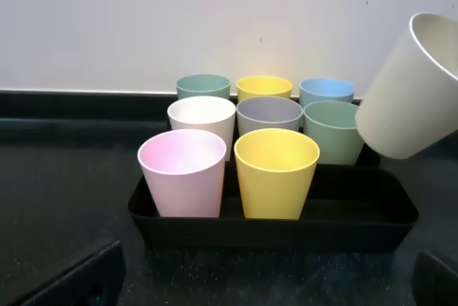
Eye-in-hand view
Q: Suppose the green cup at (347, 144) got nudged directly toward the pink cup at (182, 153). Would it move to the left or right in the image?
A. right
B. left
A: B
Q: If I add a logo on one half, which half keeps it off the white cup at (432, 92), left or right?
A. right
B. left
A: B
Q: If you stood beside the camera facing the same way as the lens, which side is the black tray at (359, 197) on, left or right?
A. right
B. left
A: A
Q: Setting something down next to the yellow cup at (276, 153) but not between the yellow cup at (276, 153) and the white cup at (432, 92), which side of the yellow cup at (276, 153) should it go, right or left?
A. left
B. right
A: A
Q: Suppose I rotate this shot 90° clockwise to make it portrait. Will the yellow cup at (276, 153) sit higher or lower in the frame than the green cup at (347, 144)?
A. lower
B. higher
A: B
